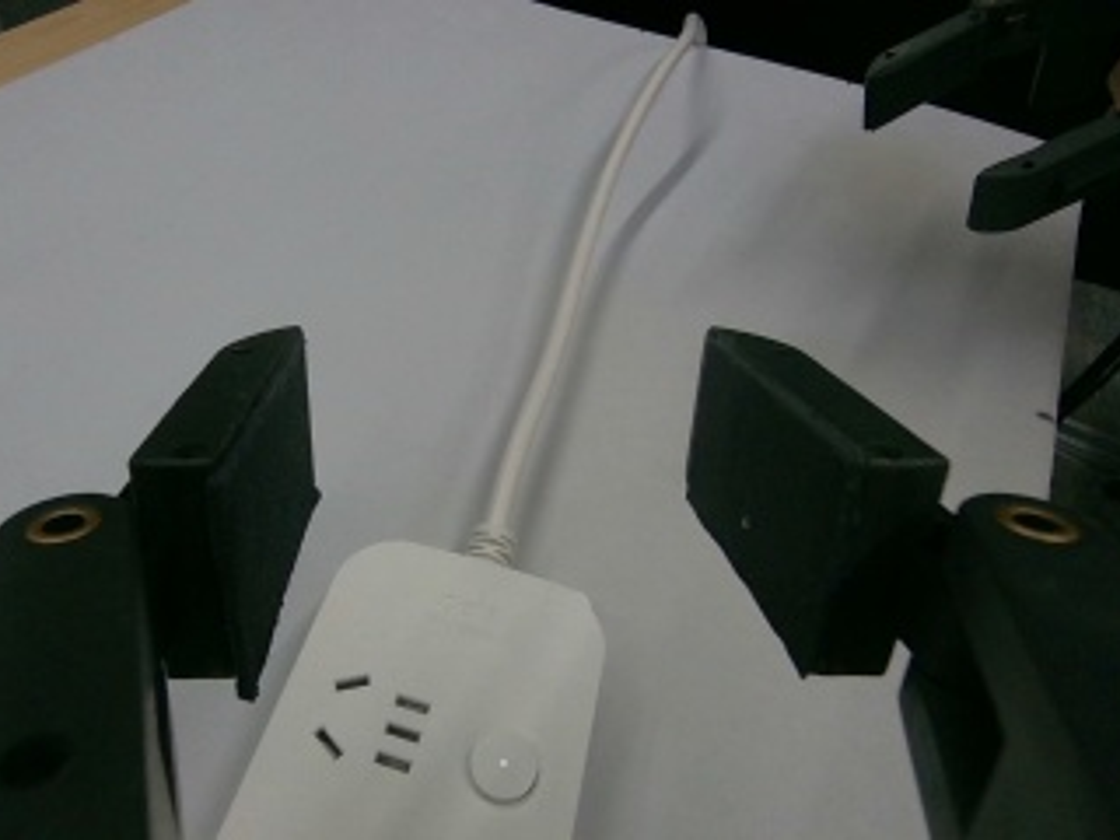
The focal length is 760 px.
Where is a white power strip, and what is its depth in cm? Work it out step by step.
Position in the image: (421, 719)
Edges: (286, 686), (590, 736)
Span in pixels = sqrt((590 - 286)^2 + (736 - 686)^2) = 308 px
Real span: about 6.8 cm
Distance = focal length * real span / span in pixels = 760 * 6.8 / 308 = 16.8 cm
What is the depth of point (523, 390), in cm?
27.3
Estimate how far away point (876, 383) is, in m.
0.280
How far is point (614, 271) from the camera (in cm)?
31.9
